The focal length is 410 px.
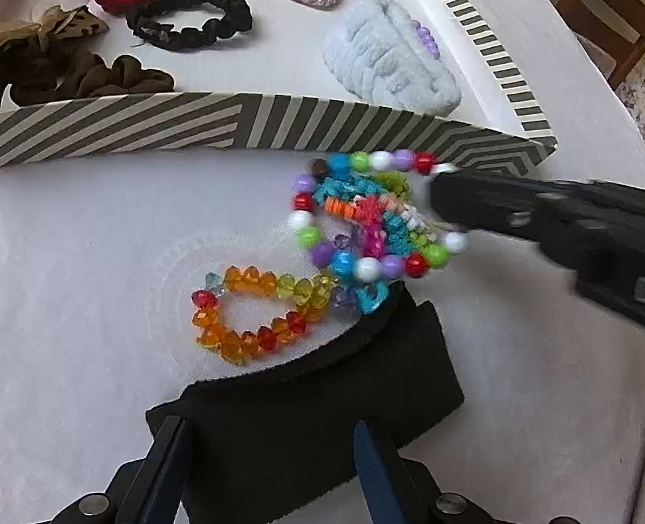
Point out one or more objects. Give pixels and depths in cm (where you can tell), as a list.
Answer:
- wooden chair (606, 7)
- striped tray (209, 122): 15.1 cm
- black fabric band (306, 398)

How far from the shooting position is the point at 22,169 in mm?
138

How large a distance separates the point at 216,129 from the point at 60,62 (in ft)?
0.288

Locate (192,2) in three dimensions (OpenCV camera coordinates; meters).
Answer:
(-0.071, -0.160, 0.201)

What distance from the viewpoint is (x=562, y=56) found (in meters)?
0.393

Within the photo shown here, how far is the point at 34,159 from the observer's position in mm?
139

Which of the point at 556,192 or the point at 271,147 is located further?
the point at 271,147

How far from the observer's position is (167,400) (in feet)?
0.413

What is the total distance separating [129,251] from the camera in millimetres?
141

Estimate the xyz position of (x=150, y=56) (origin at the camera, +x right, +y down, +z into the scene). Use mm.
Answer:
(-85, -112, 182)

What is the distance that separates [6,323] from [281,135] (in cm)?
13.3

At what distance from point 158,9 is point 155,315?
0.593ft

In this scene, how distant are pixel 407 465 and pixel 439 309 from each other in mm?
98

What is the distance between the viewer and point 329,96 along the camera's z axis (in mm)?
207

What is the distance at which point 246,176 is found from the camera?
0.170m

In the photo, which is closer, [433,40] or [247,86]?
[247,86]

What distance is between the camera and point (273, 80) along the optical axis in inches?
7.84

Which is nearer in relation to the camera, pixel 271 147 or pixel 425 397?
pixel 425 397
